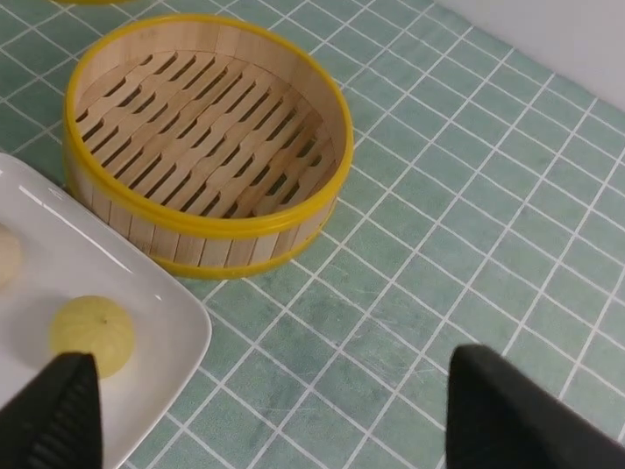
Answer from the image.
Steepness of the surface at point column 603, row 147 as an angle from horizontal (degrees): 0 deg
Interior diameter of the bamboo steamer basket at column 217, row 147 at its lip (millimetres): 216 mm
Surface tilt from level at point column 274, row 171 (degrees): 2 deg
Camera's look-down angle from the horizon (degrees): 50 deg
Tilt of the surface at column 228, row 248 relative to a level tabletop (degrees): 90 deg
